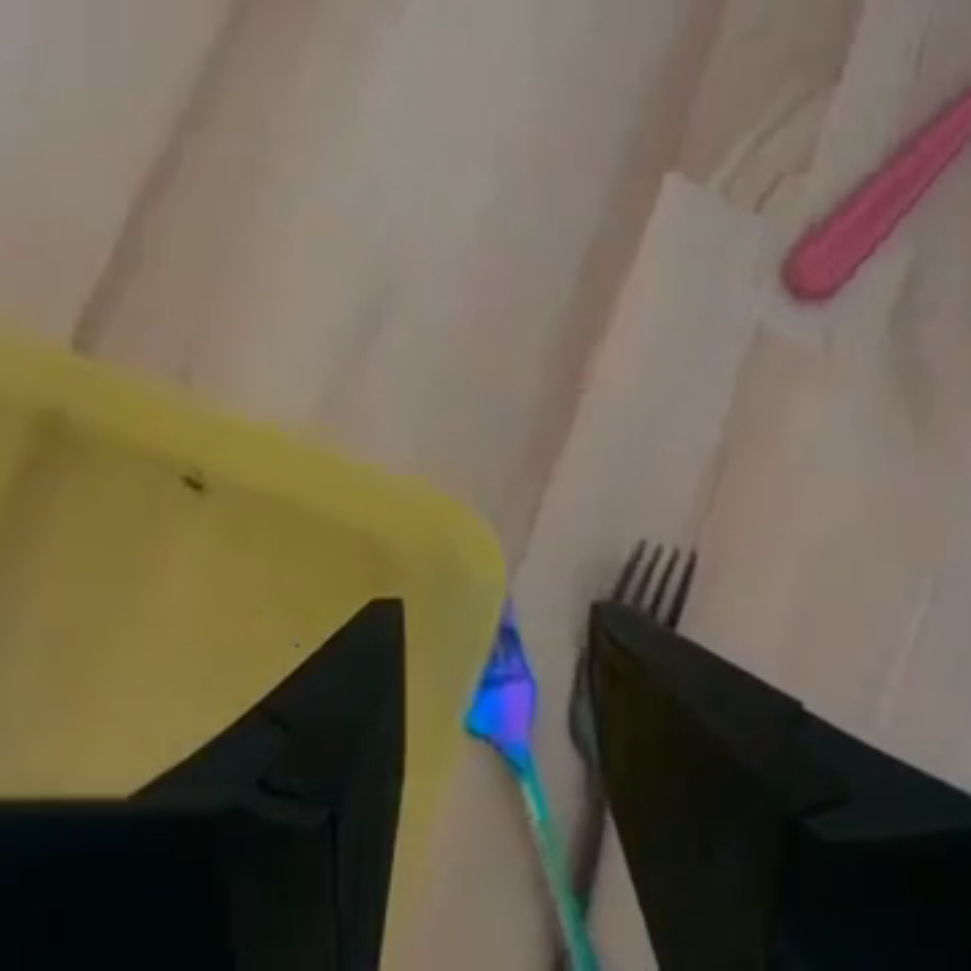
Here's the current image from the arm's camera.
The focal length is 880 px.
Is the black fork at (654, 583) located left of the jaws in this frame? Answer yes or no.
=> No.
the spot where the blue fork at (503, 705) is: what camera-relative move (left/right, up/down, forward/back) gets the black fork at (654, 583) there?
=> 4.8 cm to the left, 3.4 cm down, 1.5 cm back.
